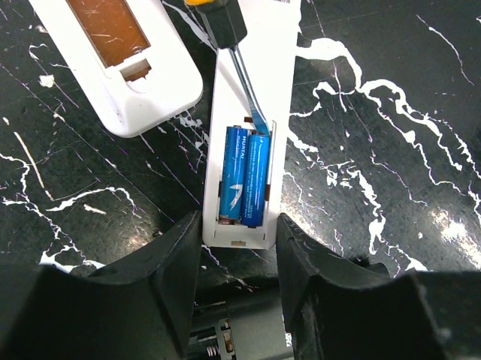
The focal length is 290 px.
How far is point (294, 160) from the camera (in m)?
0.159
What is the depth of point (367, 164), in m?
0.166
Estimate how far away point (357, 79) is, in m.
0.161
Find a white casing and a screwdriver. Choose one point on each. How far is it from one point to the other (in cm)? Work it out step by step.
White casing: pixel (161, 83), depth ≈ 12.5 cm
Screwdriver: pixel (225, 22), depth ≈ 9.9 cm
Gap in the image plane ≈ 3.1 cm
Depth gap = 12.5 - 9.9 = 2.6 cm
Distance = sqrt(gap in the image plane^2 + depth gap^2) = sqrt(3.1^2 + 2.6^2) = 4.0 cm
